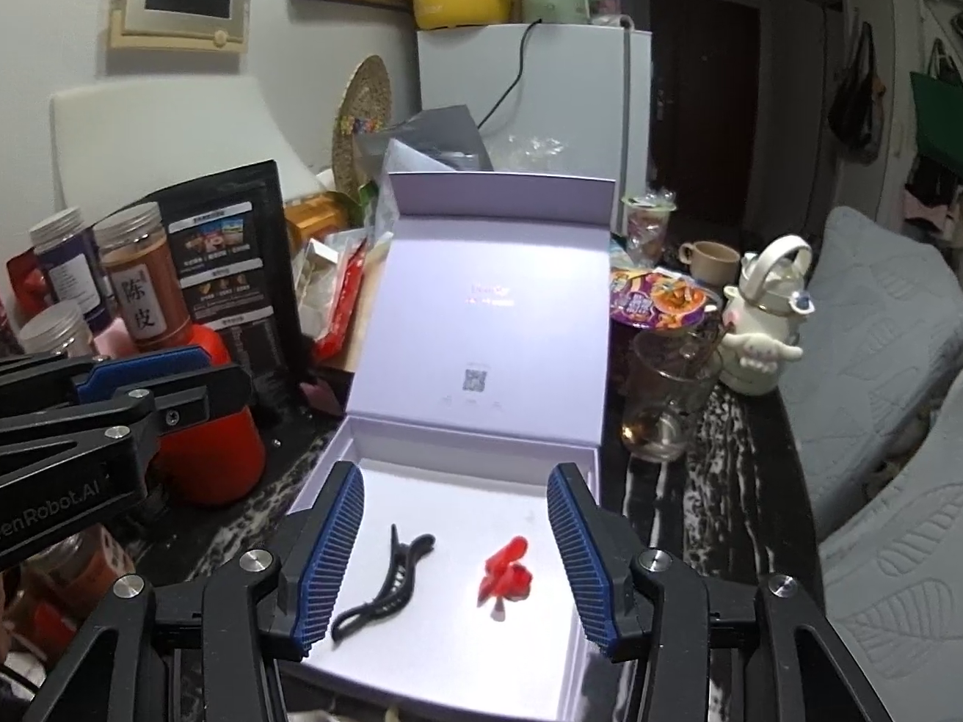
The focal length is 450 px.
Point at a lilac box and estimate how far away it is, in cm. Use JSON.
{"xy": [483, 366], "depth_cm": 38.8}
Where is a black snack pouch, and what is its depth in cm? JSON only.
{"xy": [222, 221], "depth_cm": 36.6}
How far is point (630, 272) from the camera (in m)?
0.511
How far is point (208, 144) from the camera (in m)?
0.488
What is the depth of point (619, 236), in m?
0.780
